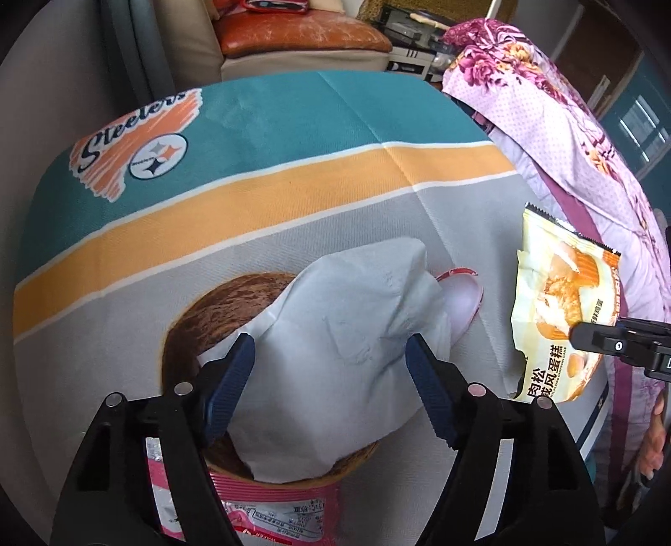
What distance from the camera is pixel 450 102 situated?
28.5cm

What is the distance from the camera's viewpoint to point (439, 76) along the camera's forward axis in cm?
111.1

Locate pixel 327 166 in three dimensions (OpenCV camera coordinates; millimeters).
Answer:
(-1, -83, 190)

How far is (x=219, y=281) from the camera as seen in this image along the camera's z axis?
0.144 metres

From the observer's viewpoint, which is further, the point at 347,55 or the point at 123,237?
the point at 347,55

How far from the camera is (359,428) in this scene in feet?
0.317

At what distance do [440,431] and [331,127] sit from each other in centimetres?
23.6

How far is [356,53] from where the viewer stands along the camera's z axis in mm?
671

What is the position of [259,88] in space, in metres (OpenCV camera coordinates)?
(-0.076, -0.203, 0.223)

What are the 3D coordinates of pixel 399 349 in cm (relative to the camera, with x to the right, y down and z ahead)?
(3.2, 3.4, 11.0)

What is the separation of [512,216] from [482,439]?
0.792ft

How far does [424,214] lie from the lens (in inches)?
7.33

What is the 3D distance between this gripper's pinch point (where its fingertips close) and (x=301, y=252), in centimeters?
5.8

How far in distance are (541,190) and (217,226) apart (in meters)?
0.656

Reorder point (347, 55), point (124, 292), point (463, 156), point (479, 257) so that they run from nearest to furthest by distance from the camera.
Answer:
point (124, 292) → point (479, 257) → point (463, 156) → point (347, 55)

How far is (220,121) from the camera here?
0.648ft

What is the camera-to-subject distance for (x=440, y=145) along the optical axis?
230mm

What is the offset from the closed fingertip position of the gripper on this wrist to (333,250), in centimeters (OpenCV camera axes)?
(0.3, -4.9, 3.2)

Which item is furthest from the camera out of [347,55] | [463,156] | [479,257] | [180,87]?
[347,55]

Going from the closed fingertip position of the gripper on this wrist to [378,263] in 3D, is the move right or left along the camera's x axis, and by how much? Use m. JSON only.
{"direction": "right", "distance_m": 0.023}

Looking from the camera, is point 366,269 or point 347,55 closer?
point 366,269

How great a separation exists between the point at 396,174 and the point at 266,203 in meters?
0.109

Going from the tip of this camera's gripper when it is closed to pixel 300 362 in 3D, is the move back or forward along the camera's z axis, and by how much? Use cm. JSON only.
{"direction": "back", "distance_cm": 2.8}

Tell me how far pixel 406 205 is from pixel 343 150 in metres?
0.071

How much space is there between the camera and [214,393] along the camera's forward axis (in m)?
0.069

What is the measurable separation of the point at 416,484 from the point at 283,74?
0.412 m
